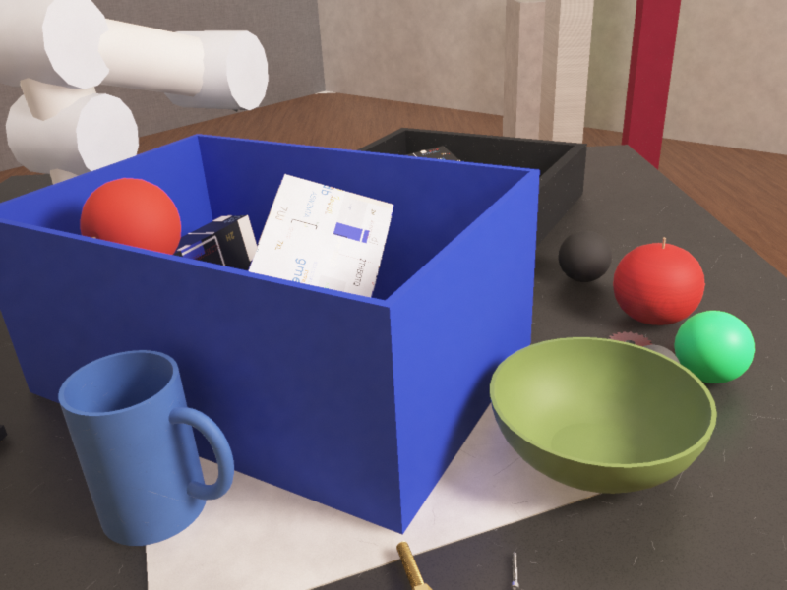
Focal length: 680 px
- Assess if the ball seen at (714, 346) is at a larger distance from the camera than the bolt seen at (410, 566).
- Yes
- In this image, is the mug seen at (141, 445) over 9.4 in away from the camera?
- Yes
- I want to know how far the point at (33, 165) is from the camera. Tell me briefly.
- Maybe 32.7 in.
